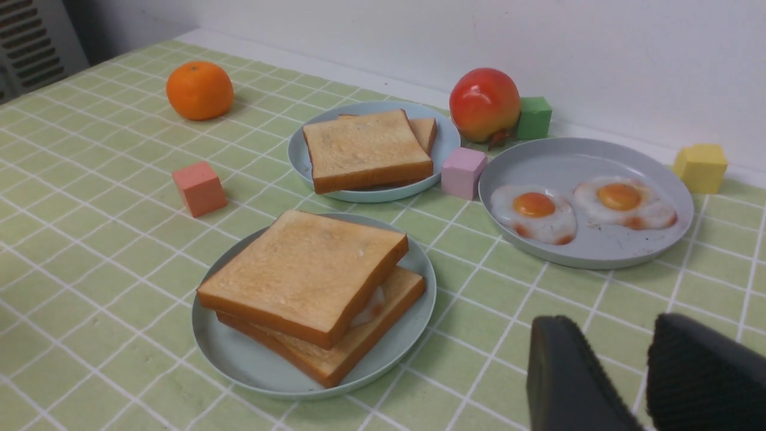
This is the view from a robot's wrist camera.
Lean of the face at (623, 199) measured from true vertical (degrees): 82
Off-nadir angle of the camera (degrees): 52
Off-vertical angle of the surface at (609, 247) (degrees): 89
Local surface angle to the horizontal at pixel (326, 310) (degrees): 7
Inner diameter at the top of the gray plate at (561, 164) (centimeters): 18.1
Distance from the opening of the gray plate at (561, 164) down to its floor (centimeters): 1.7
